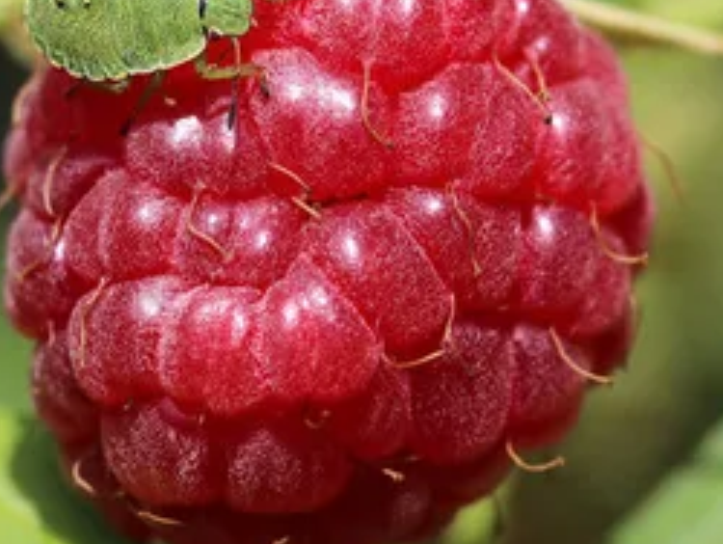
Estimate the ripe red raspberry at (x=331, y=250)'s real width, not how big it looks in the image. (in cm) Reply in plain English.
In reality, the ripe red raspberry at (x=331, y=250) is 2.0 cm wide.

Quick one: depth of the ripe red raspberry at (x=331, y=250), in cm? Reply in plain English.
The ripe red raspberry at (x=331, y=250) lies at roughly 10.2 cm from the camera.

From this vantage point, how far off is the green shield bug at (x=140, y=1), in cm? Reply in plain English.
The green shield bug at (x=140, y=1) is at a depth of 10.1 cm.

